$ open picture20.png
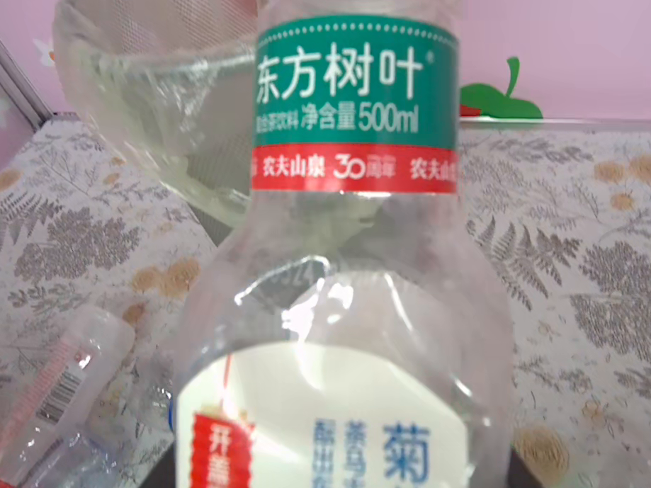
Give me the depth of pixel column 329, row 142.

7.1 cm

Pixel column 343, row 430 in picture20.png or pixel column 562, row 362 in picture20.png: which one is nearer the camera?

pixel column 343, row 430 in picture20.png

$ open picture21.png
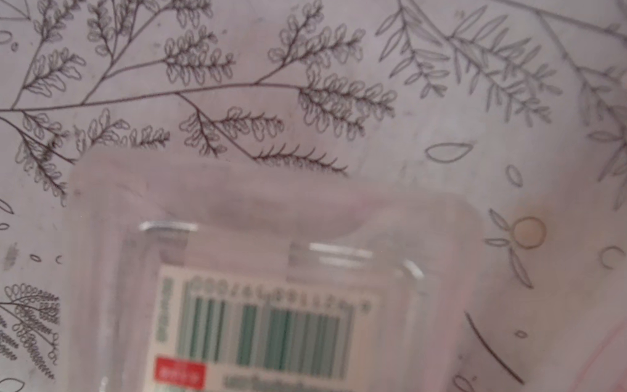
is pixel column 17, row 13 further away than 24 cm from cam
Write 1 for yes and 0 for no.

0

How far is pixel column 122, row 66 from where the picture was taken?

10.9 cm

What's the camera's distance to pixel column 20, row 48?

10.5 cm

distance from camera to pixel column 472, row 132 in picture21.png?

12.4 cm

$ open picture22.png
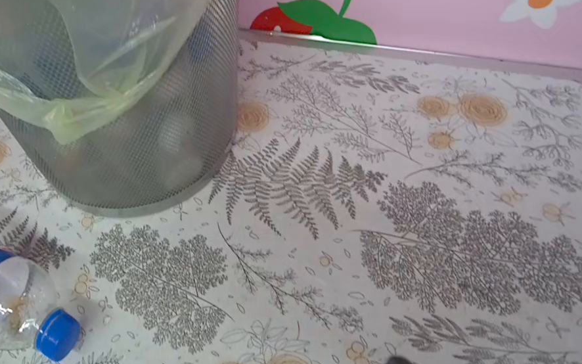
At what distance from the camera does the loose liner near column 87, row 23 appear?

19.3 cm

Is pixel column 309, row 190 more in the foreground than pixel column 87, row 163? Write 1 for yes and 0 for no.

0

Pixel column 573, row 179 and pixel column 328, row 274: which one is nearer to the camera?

pixel column 328, row 274

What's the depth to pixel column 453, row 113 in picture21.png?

12.4 cm

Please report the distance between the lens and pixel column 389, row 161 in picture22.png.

44.3 cm

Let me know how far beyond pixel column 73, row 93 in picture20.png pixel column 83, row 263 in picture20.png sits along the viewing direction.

28.6 cm

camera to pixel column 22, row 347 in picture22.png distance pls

30.8 cm

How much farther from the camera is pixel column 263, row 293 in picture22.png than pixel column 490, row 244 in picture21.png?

24.1 cm

